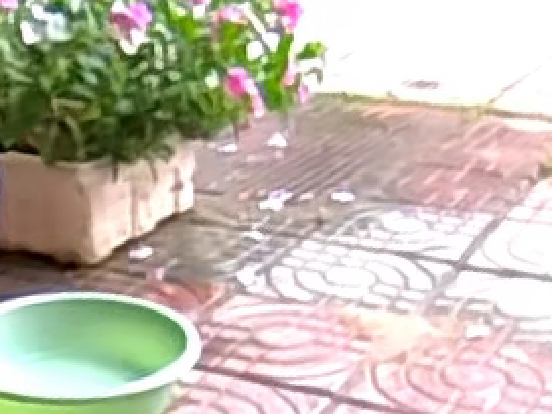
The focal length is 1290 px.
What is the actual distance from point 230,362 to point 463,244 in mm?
623

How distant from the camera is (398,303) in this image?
6.657 feet

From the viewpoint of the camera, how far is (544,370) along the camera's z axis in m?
1.821

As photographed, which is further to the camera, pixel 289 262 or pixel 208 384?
pixel 289 262

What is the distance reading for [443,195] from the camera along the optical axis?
266.1 centimetres

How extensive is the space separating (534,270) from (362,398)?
0.556m

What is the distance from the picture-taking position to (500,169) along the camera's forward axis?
2.776 meters

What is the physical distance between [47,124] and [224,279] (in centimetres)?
41.0

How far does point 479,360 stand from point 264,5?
2.793ft

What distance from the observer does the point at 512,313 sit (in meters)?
2.001

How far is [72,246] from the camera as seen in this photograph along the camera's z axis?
2.235m

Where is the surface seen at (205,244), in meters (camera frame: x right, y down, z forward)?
(-0.126, 0.068, 2.321)

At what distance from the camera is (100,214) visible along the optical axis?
226.3cm

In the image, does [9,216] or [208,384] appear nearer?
[208,384]

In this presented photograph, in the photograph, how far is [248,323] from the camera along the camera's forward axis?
1972mm

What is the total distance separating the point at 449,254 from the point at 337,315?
33.8 centimetres

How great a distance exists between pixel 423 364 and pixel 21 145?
0.871 metres

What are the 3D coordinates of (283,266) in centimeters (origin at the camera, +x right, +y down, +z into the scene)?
(1.2, 10.3, 220.6)

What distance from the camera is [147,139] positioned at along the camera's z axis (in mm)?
2283

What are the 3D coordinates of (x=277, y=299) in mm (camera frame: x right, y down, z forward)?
(1, 148, 2069)

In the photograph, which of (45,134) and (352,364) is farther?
(45,134)
